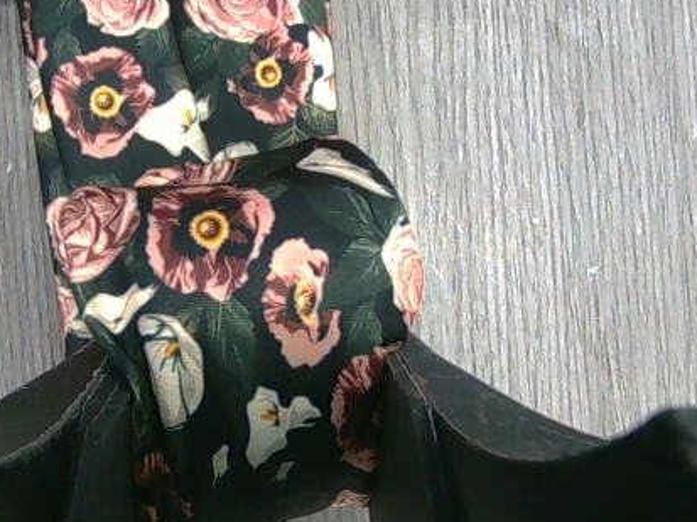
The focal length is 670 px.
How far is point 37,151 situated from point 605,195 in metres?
0.135

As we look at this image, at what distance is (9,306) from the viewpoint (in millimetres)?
149

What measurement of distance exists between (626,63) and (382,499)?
0.120 meters

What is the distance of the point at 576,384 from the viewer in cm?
16.9

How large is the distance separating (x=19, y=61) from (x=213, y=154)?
0.184 ft

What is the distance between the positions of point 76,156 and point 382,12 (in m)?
0.079

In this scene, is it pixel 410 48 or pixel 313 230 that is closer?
pixel 313 230

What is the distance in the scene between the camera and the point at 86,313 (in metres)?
0.100

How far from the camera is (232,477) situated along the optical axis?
107 mm

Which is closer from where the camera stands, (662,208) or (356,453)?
(356,453)

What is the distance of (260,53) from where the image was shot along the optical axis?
0.145m

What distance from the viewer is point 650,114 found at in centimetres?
16.9

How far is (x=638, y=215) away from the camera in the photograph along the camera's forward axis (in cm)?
16.9

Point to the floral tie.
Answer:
(216, 63)

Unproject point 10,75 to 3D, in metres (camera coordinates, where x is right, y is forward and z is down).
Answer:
(-0.079, 0.146, -0.044)

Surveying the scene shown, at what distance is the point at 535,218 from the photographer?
0.543 ft

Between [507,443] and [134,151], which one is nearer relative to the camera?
[507,443]

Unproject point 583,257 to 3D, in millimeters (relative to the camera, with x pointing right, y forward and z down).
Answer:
(56, 168, -1)
